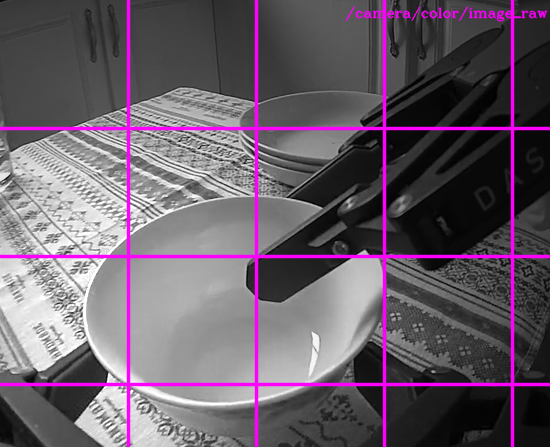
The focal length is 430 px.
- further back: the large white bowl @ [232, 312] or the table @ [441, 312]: the table
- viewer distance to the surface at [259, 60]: 46.6 inches
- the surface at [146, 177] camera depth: 15.8 inches
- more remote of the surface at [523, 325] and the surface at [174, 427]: the surface at [523, 325]
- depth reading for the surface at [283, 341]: 7.0 inches
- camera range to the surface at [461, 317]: 9.0 inches
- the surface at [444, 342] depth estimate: 8.4 inches
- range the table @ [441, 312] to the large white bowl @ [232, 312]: 4.9 inches
